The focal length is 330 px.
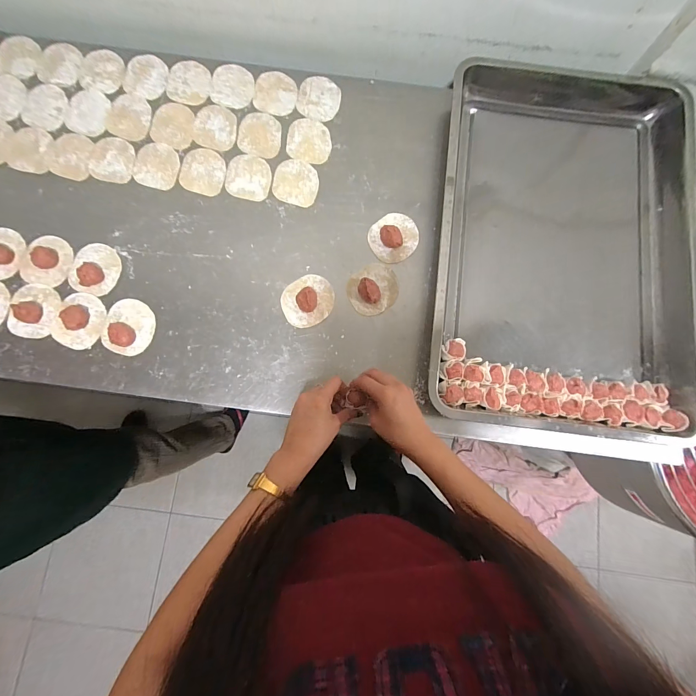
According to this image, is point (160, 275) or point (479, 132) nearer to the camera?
point (160, 275)

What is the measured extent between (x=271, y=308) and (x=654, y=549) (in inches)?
62.35

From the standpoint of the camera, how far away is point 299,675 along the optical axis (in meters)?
0.146

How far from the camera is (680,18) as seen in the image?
47.3 centimetres

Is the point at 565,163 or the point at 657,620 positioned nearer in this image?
the point at 565,163

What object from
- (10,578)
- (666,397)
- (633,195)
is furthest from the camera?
(10,578)

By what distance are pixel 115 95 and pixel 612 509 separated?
1805 millimetres

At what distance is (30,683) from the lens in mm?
1164

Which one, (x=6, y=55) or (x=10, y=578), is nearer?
(x=6, y=55)

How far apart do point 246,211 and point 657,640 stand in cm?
178.7

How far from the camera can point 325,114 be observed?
56.7cm

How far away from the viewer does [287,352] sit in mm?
503

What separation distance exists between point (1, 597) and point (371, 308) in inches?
61.86

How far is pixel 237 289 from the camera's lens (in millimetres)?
515

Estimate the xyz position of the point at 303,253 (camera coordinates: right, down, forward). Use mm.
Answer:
(-72, -153, 529)

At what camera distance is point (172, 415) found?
1.234 metres

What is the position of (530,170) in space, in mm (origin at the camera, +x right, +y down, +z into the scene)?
(322, -314, 577)

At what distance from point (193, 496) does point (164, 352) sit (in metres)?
0.899

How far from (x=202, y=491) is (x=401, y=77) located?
1324 mm

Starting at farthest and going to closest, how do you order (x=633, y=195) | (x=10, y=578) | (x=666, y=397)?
(x=10, y=578)
(x=633, y=195)
(x=666, y=397)

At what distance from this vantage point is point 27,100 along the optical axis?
55.0 centimetres

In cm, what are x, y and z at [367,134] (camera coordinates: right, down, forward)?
(3.4, -36.9, 56.4)

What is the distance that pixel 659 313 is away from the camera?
19.79 inches
